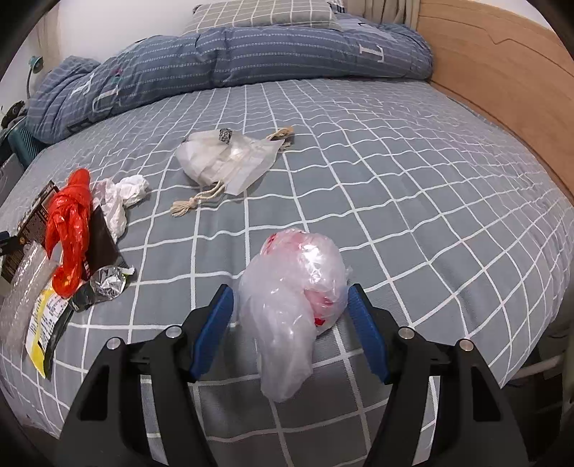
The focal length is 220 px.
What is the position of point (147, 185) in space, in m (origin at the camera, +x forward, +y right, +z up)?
(0.194, -0.153, 0.052)

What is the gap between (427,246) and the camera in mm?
165

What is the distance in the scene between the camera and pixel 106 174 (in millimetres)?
243

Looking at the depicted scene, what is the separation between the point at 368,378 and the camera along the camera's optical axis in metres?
0.104

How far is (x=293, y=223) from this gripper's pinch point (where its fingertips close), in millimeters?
72

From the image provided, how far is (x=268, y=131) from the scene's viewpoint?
0.298 m

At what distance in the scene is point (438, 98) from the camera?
609mm

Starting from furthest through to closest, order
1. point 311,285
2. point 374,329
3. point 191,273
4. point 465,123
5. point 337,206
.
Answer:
point 465,123, point 337,206, point 191,273, point 311,285, point 374,329

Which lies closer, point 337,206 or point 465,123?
point 337,206

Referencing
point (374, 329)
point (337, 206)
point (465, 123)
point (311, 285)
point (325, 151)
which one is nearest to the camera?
point (374, 329)

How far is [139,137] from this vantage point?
0.338 meters

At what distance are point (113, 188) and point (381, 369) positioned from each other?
255mm

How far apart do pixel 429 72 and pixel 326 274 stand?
3.986 ft

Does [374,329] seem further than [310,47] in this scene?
No

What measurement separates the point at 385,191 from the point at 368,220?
4.9 centimetres

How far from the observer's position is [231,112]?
0.383 m

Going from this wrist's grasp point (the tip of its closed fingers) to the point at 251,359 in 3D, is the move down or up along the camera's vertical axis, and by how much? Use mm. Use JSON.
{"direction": "down", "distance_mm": 38}

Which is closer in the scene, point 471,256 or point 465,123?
point 471,256

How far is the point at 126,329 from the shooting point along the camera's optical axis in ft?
0.355

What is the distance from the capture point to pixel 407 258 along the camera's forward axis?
15.9 centimetres

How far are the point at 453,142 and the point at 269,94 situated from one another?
1.444ft

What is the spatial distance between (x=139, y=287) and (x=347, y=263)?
0.159 meters

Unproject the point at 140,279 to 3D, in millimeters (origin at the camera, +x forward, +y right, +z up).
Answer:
(138, -117, -35)

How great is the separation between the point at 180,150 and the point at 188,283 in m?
0.141

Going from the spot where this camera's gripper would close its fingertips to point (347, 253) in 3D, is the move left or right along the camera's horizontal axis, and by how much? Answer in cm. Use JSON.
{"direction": "right", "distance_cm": 4.1}

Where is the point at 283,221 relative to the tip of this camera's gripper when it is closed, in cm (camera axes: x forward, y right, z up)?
(5.7, -0.9, 4.7)

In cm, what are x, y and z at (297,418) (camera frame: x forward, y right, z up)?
(9.2, 0.3, -10.3)
